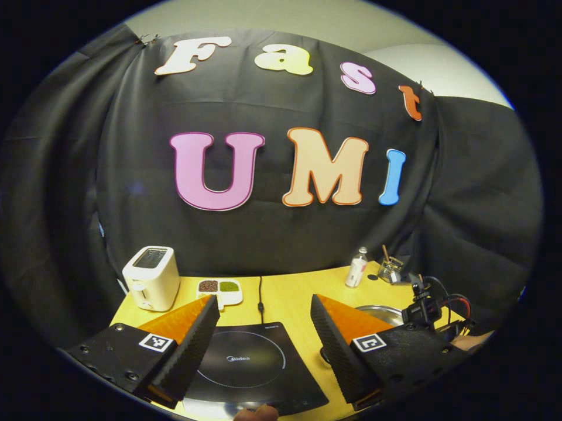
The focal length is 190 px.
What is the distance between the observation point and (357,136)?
2.046 feet

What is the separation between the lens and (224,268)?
2.161ft

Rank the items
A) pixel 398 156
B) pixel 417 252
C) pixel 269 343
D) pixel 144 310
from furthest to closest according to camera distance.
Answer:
1. pixel 417 252
2. pixel 398 156
3. pixel 144 310
4. pixel 269 343

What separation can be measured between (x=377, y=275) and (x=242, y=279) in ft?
1.970

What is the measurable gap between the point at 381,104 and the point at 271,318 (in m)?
1.020

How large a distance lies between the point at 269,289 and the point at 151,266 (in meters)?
0.410

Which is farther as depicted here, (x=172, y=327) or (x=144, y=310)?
(x=144, y=310)

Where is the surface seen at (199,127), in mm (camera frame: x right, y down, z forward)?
(-246, -299, 490)

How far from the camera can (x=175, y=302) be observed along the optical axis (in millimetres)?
463

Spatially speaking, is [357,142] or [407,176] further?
[407,176]

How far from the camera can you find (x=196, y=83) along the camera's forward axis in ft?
1.424

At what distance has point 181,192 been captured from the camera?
0.536 metres

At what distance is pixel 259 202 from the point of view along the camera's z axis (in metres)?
0.611

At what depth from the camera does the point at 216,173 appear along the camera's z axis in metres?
0.548

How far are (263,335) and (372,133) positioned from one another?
85.7 centimetres

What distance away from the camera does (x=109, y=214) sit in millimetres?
469

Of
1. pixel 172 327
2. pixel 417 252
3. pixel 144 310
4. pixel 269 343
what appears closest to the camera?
pixel 172 327

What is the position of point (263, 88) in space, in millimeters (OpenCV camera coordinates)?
(-46, -465, 495)

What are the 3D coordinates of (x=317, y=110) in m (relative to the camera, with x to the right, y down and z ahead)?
(0.133, -0.397, 0.557)

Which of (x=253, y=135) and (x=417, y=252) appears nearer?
(x=253, y=135)

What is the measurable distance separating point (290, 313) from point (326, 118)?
745 mm

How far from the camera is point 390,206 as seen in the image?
77.0 centimetres

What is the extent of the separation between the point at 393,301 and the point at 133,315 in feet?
2.894
